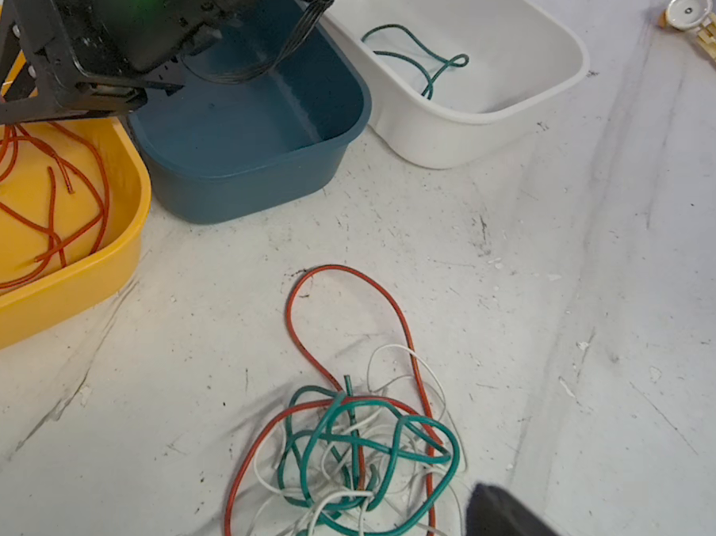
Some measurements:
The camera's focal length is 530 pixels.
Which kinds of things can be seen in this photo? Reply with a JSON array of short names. ["yellow bin", "blue bin", "white bin", "red cables", "green cables", "white cables", "black robotic device", "white tabletop"]
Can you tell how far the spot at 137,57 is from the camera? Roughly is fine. roughly 23 cm
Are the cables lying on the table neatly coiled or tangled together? They are tangled together in a messy heap.
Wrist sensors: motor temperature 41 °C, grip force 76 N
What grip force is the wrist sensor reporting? The reported grip force is 76 N.
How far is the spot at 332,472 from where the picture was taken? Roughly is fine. roughly 30 cm
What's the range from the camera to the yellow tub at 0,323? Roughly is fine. roughly 25 cm
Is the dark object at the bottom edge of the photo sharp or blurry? Blurry
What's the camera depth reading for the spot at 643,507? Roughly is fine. roughly 35 cm
